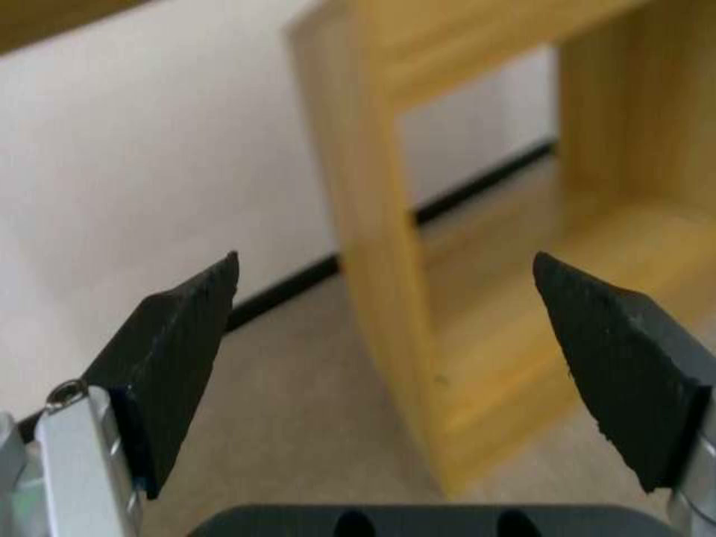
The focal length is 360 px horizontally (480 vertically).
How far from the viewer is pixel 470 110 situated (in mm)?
990

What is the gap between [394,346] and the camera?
0.51 meters

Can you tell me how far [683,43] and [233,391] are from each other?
927 mm

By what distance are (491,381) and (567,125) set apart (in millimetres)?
532

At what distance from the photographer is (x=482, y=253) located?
2.300 ft

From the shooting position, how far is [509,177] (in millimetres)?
1074

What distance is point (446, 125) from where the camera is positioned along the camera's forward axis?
0.98 m

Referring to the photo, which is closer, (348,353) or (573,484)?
(573,484)

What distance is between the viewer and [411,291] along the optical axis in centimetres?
37.9

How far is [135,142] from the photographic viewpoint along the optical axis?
778 millimetres

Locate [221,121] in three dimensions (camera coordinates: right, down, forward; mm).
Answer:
(-311, -250, 821)

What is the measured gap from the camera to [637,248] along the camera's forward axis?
22.68 inches

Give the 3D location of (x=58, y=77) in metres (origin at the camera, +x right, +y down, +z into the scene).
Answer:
(-0.591, -0.281, 0.708)

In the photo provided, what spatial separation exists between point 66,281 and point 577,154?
114.8cm

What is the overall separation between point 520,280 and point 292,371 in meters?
0.47

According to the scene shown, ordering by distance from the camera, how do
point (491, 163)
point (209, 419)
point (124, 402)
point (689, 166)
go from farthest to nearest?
point (491, 163) > point (209, 419) > point (689, 166) > point (124, 402)

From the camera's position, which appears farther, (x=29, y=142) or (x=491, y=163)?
(x=491, y=163)

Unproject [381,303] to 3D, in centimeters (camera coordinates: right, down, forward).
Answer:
(3.3, 3.9, 52.2)

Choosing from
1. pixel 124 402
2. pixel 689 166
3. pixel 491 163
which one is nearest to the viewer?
pixel 124 402

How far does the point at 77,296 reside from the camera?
818mm

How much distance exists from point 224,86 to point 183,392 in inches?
32.54

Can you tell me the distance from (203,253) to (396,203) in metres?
0.68
